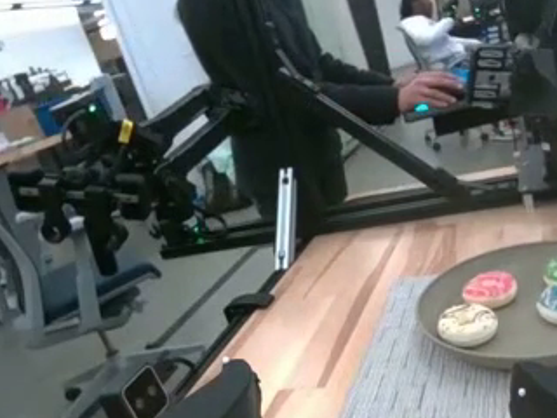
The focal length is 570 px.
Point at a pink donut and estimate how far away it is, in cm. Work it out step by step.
Pixel: (491, 289)
Edge pixels: (463, 289), (516, 289)
Size in the image = 516 - 463 = 53 px
True size ≈ 4.6 cm
Depth = focal length * true size / size in the image = 570 * 4.6 / 53 = 49.5 cm
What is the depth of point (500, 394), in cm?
40.8
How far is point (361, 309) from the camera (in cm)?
59.1
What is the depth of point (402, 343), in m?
0.508
